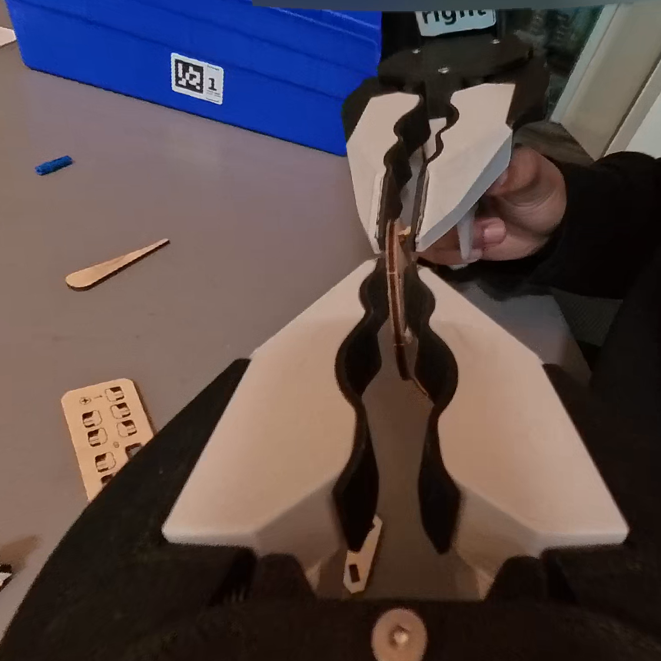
Seen from the camera, the thin wooden disc located at (400, 302) lies at a depth of 13.0 centimeters.
Comparing the punched wooden card located at (106, 439) and the blue bin located at (185, 39), the more distant object is the blue bin.
Of the blue peg located at (53, 165) and the point at (341, 528), the one sitting further away is the blue peg located at (53, 165).
Measured in 3D, the distance from the wooden stick located at (114, 264) to the punched wooden card located at (106, 439) is 10.7 centimeters.
Taking depth into account, the grey table located at (209, 216) and the blue bin located at (185, 39) are 16.5 centimeters apart.
The z-distance from the camera to the grey table located at (209, 216) is 32.2 centimeters.
Of the two, the point at (146, 359) and the wooden stick located at (114, 264), the one nearest the camera is the point at (146, 359).
Relative to the camera, the point at (1, 657) sits at a depth of 6.1 centimeters.
